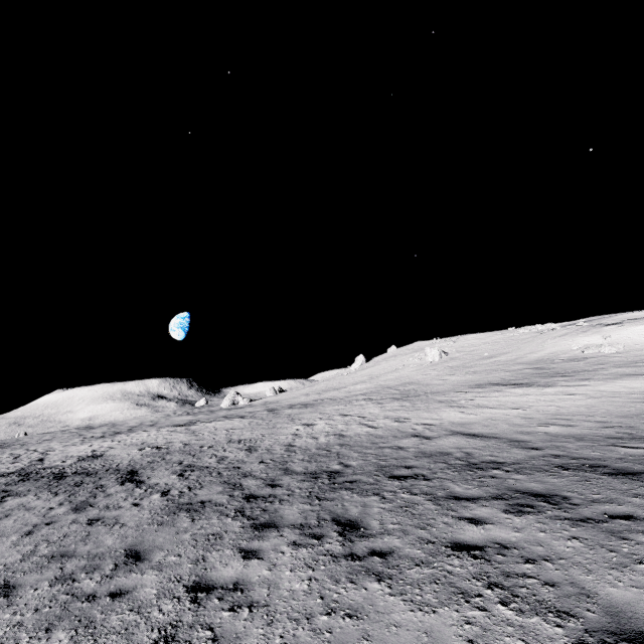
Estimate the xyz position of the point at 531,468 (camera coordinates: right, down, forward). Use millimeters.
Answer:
(5543, 3868, 8508)

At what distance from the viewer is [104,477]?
46.4ft

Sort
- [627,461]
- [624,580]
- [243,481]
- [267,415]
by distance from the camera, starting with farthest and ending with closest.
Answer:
[267,415], [243,481], [627,461], [624,580]

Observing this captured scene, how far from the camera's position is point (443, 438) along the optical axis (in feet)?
43.7

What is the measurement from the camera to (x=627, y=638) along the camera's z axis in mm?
3131

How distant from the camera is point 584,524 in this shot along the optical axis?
17.5 ft

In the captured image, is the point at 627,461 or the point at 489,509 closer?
the point at 489,509

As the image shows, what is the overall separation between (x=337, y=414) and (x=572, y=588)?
21.2 m

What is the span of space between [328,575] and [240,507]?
13.6 feet

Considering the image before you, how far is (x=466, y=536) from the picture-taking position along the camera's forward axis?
5410 millimetres

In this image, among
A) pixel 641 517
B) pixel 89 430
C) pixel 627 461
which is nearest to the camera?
pixel 641 517

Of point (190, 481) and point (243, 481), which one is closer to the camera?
point (243, 481)

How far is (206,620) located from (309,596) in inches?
52.3

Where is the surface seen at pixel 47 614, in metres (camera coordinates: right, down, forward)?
(-3.96, 4.22, 4.65)

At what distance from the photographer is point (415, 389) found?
102 ft

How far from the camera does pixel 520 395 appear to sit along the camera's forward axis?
2009 centimetres

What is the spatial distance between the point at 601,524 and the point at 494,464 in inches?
158

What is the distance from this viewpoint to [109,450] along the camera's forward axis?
23.4 m

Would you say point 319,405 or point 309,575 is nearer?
point 309,575

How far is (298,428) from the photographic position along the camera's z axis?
2123cm

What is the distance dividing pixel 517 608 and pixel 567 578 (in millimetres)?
964

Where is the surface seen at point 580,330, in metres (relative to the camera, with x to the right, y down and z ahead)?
(28.81, 0.95, 35.94)

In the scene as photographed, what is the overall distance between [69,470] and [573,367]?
115ft
